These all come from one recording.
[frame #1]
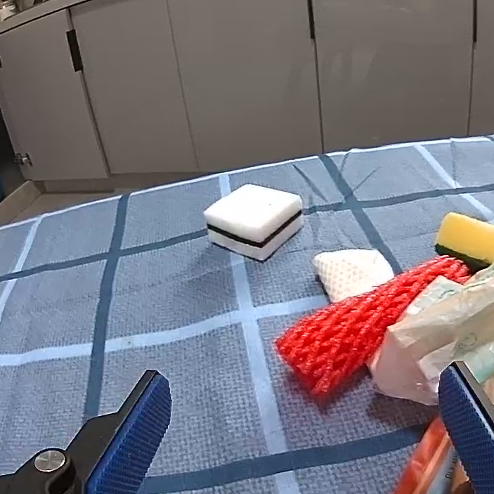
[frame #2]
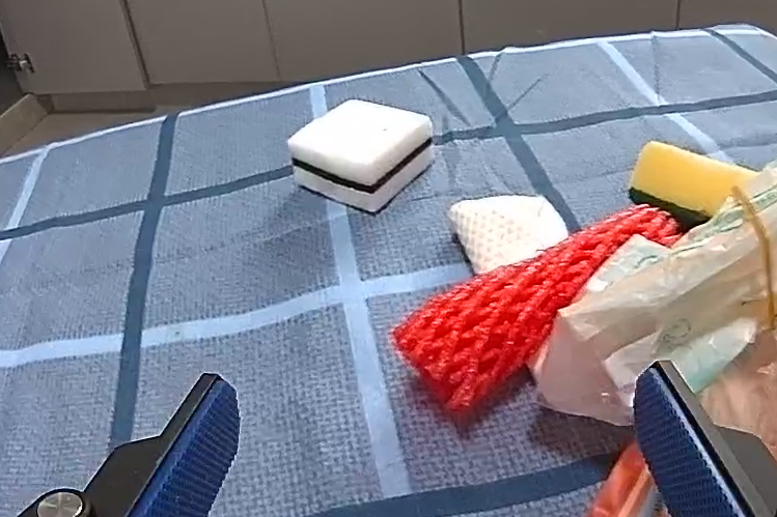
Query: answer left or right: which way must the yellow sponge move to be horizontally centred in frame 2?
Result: left
